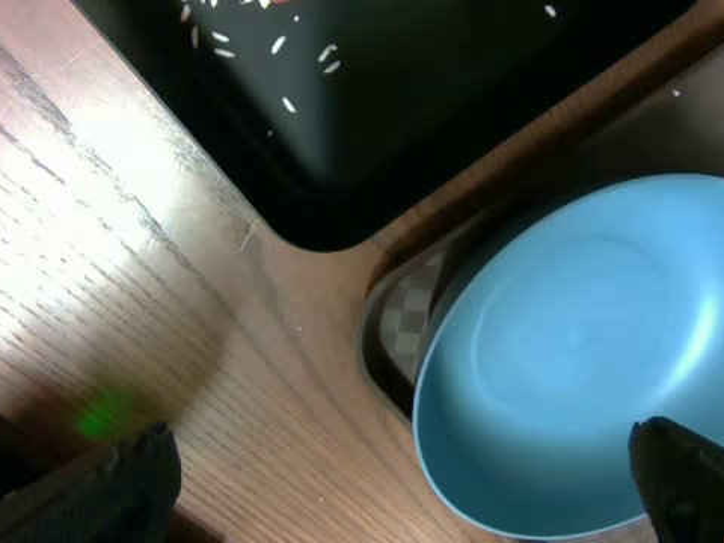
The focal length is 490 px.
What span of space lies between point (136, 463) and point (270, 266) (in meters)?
0.142

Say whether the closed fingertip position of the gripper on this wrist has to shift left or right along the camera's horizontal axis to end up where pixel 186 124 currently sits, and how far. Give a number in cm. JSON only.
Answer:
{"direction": "left", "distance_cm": 6.3}

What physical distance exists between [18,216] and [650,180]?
9.82 inches

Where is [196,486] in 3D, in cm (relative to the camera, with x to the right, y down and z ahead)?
(-8.9, 11.7, 27.2)

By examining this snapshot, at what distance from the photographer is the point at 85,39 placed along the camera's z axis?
0.181 meters

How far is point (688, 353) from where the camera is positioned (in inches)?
10.43

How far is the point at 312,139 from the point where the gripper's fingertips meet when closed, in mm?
142

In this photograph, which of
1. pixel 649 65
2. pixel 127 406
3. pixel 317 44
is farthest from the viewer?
pixel 127 406

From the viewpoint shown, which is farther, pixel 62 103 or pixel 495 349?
pixel 495 349

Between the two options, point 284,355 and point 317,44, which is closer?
point 317,44

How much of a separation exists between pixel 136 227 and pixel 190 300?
39mm

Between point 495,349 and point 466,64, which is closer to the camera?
point 466,64

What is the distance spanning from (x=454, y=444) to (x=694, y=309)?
0.501 feet

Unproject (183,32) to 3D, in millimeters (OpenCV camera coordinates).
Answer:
(-64, -86, 181)

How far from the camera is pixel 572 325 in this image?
0.255 meters

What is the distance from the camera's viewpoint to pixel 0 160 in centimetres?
19.4

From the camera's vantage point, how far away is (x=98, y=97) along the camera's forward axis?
19.0cm

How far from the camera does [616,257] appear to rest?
24.1 cm

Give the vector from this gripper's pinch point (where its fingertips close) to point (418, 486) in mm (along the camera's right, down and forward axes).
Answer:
(28, 98, 202)

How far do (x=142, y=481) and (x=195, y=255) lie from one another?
0.460 ft

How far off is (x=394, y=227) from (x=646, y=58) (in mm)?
136

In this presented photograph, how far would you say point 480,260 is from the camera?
20.1 cm

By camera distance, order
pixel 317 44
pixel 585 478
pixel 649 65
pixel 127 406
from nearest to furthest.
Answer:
1. pixel 317 44
2. pixel 649 65
3. pixel 127 406
4. pixel 585 478

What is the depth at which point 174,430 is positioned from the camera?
0.838 feet

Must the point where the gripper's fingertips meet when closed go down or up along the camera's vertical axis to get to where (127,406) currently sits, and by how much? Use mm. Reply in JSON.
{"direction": "down", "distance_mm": 31}

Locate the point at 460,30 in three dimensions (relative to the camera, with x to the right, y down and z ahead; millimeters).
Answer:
(40, -96, 193)

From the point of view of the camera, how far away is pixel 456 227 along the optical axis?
0.223m
